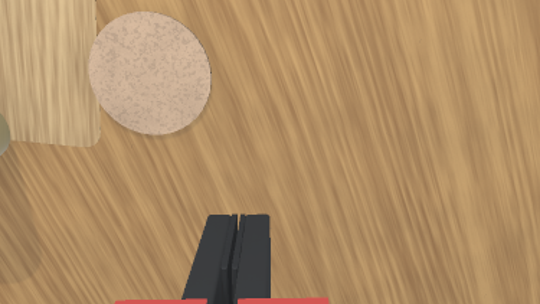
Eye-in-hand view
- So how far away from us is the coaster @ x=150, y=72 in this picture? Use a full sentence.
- The distance between the lens and the coaster @ x=150, y=72 is 37.6 centimeters.
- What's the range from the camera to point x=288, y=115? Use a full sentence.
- The estimated depth of point x=288, y=115 from the camera is 38.7 centimeters.
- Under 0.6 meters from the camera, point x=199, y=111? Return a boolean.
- True
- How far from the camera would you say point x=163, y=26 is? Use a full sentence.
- The distance from the camera to point x=163, y=26 is 36.5 centimeters.
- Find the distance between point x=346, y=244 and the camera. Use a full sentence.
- From the viewpoint of this photo, point x=346, y=244 is 42.0 centimeters away.
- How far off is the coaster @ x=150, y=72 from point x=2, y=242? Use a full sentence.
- In the real scene, point x=2, y=242 and the coaster @ x=150, y=72 are separated by 20.6 centimeters, point to point.
